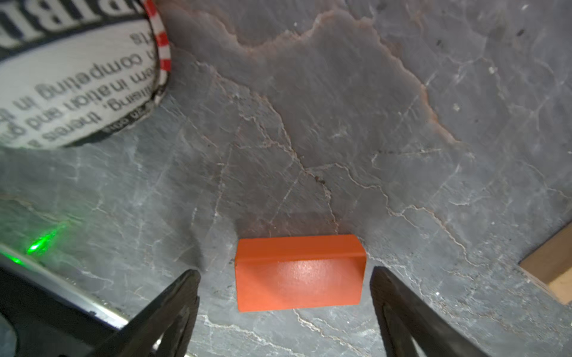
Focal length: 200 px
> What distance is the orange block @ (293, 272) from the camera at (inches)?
3.6in
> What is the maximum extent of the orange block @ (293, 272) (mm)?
59mm
